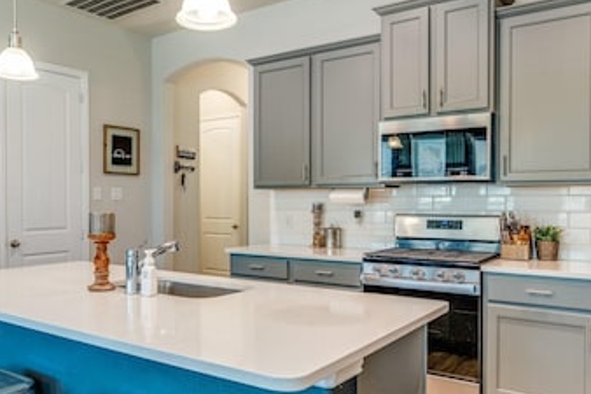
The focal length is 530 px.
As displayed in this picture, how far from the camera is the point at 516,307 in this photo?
117 inches

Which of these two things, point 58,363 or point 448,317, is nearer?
point 58,363

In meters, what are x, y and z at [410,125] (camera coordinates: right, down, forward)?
(0.75, -0.47, 3.55)

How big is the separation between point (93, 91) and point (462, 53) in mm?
3261

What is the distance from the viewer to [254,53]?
15.6 feet

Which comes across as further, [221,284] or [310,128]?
[310,128]

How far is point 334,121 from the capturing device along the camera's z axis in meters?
4.01

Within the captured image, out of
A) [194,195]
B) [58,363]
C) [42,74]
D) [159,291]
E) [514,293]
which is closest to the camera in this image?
[58,363]

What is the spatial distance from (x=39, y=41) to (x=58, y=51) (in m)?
0.18

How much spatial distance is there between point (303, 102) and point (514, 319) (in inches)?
85.0

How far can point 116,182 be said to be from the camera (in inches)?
199

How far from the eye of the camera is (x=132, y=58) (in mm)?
5239

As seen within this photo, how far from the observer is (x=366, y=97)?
3863 mm

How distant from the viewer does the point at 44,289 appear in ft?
7.09

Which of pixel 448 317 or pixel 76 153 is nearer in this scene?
pixel 448 317

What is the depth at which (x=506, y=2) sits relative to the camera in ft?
11.4

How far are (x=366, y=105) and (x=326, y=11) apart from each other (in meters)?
1.01

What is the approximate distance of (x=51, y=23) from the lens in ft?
14.8

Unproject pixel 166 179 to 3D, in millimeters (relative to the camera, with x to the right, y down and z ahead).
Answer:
(-1328, -177, 5429)

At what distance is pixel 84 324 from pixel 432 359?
2.32 metres

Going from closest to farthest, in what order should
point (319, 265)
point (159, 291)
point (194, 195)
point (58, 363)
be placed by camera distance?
point (58, 363) → point (159, 291) → point (319, 265) → point (194, 195)

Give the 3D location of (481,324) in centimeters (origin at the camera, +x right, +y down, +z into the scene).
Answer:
(105, 73, 306)

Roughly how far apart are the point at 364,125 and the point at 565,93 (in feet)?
4.22
